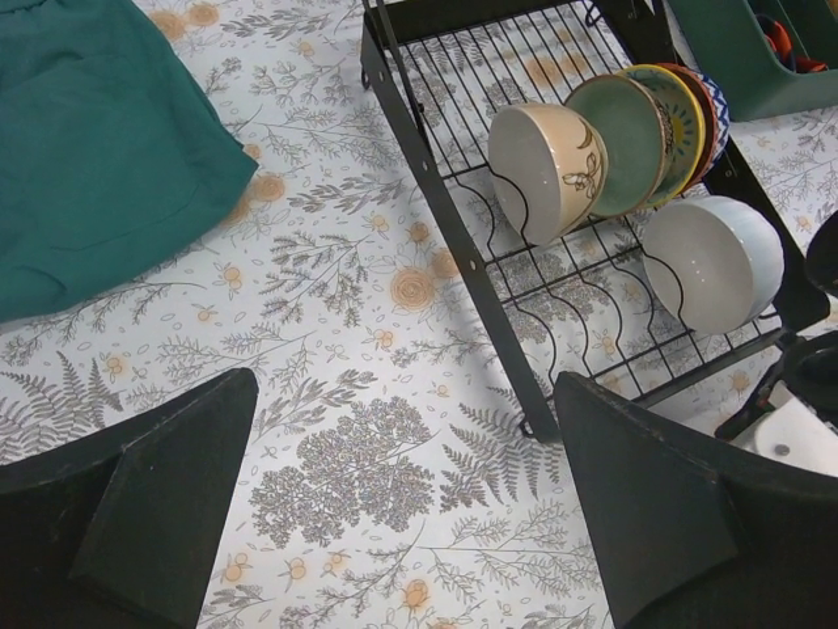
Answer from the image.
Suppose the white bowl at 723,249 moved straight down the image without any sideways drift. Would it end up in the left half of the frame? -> no
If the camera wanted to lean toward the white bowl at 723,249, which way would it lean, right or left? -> right
